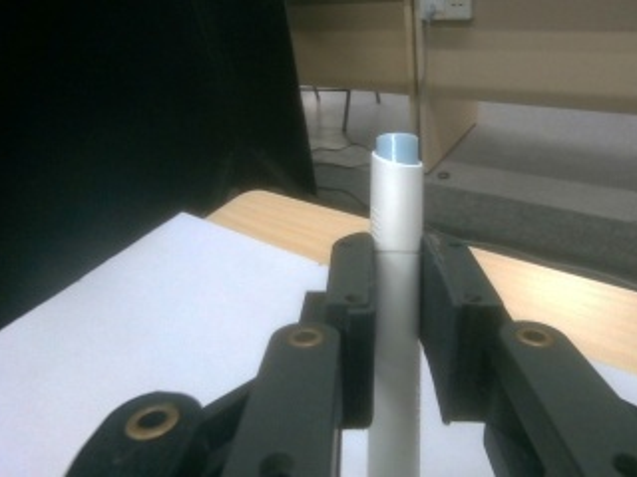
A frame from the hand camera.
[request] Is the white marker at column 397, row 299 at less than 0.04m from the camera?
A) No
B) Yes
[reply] A
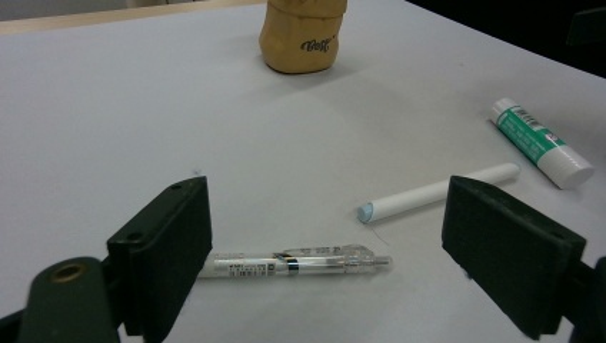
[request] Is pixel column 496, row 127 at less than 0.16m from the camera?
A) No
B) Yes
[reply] A
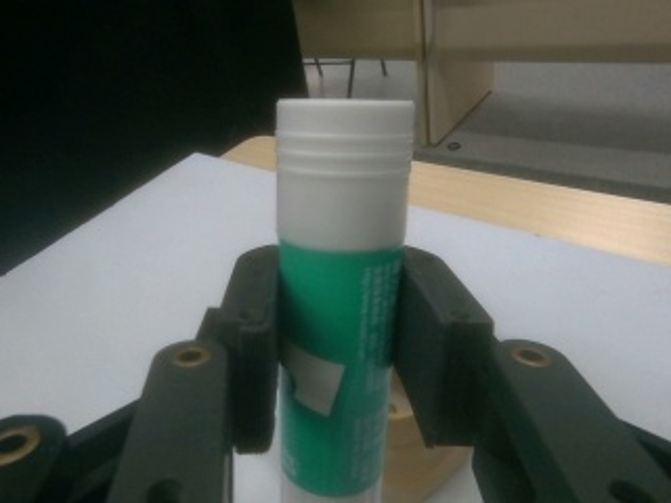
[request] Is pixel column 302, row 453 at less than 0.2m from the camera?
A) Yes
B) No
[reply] A
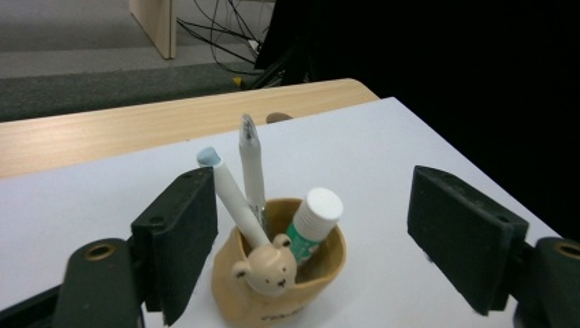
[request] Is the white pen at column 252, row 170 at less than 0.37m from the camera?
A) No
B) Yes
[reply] B
